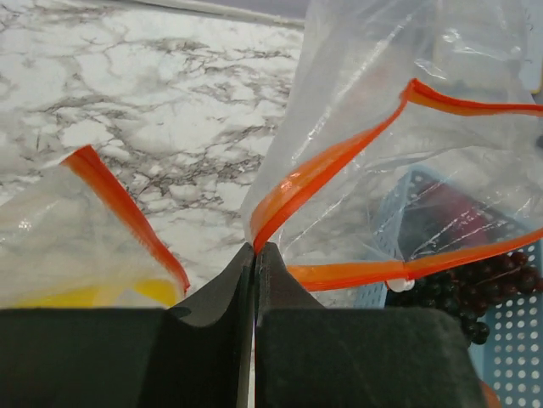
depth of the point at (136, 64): 19.0 inches
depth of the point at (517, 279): 15.6 inches
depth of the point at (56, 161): 15.3 inches
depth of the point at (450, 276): 14.8 inches
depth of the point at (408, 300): 15.2 inches
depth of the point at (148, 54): 19.6 inches
